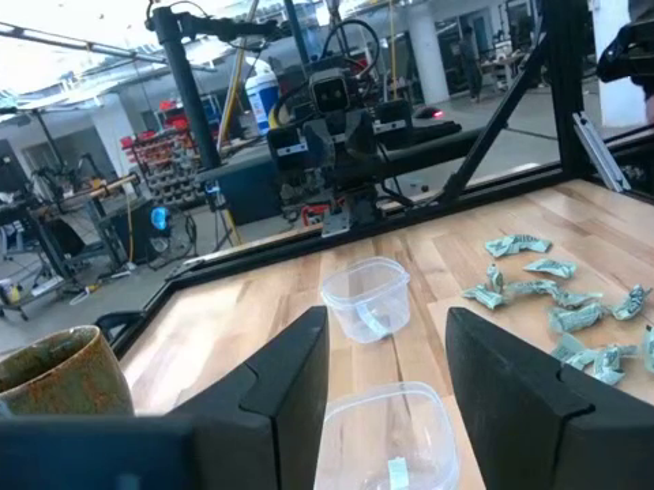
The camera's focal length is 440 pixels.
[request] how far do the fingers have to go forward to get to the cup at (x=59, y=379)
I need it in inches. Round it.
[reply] About 7 in along the axis.
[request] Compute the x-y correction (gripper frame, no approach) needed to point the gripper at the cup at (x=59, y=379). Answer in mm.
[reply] Shift 228 mm to the left and 148 mm down.
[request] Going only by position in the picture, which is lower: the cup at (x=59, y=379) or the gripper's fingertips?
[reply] The cup at (x=59, y=379) is lower in the picture.
